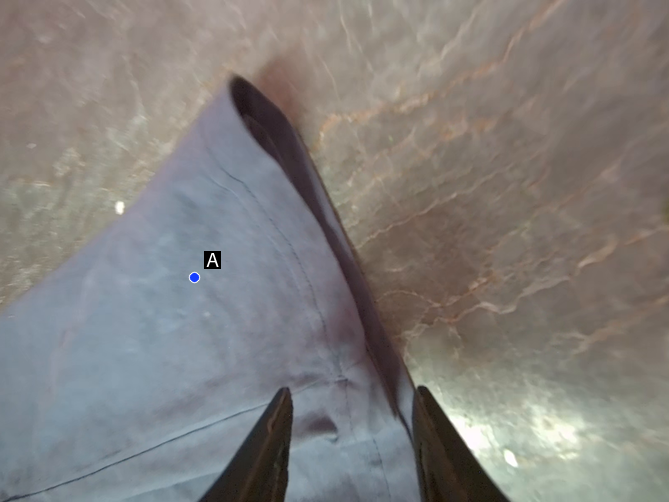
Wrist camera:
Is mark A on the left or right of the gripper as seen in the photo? left
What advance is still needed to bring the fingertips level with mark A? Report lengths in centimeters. 5.5
